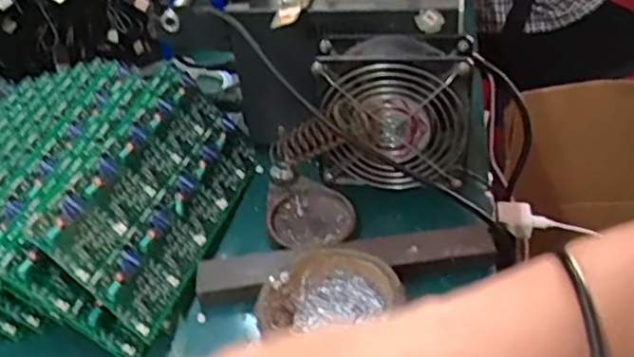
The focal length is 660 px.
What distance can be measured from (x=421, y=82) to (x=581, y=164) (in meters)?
0.70

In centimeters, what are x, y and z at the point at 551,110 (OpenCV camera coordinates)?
(35.9, -10.4, 100.3)

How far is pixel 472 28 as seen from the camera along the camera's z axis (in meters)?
1.00

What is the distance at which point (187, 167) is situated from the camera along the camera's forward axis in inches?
20.06

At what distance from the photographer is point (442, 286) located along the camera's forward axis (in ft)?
1.51

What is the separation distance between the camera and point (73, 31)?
61.1 centimetres

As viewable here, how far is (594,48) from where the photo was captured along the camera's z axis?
1.01m

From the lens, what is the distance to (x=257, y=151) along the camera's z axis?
1.954ft

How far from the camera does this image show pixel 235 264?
473 millimetres

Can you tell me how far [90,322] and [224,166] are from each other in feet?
0.58

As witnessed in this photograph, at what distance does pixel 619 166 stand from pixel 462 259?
726 mm

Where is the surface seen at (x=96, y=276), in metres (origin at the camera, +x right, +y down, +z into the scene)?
(-0.136, 0.061, 0.405)

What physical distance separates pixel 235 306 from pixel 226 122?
175 mm

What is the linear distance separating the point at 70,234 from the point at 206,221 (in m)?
0.12

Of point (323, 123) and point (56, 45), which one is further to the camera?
point (56, 45)

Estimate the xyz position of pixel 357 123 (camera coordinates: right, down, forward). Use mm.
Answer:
(31, -42, 502)

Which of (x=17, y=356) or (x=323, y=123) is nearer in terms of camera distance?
(x=17, y=356)

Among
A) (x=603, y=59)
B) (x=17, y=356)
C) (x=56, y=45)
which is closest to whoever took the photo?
(x=17, y=356)

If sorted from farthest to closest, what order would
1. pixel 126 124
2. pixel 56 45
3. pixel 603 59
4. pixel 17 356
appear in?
pixel 603 59 > pixel 56 45 > pixel 126 124 > pixel 17 356

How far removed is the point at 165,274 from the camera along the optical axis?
0.45 meters

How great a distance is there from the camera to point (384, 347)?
0.21m

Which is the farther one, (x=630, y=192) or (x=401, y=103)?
(x=630, y=192)

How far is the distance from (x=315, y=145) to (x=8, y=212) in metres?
0.22
